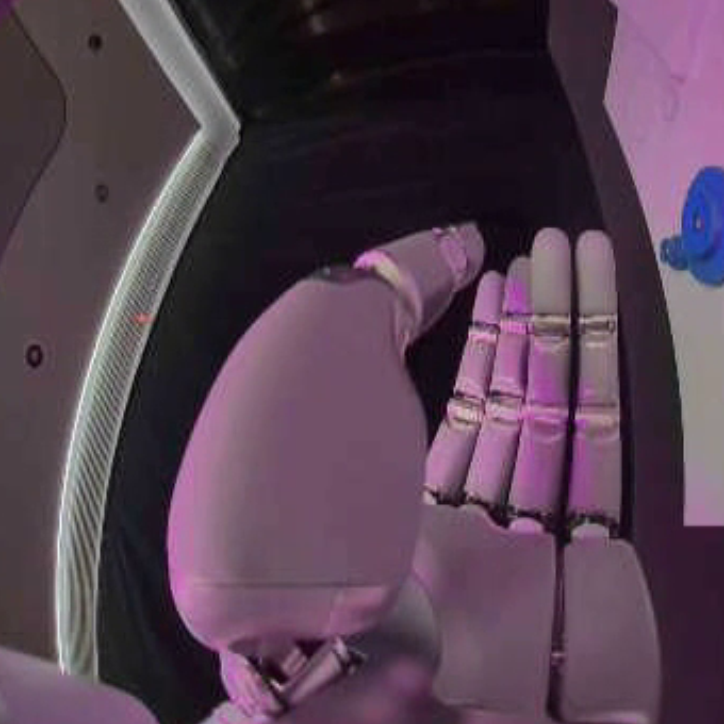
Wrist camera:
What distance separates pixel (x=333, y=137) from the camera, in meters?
1.072
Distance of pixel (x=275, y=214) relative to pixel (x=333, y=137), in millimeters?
350
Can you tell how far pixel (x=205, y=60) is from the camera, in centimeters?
115.3
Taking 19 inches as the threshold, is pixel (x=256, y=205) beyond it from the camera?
Yep.
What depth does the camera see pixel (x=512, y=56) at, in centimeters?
79.6
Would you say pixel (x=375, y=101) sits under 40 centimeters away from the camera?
Nope.
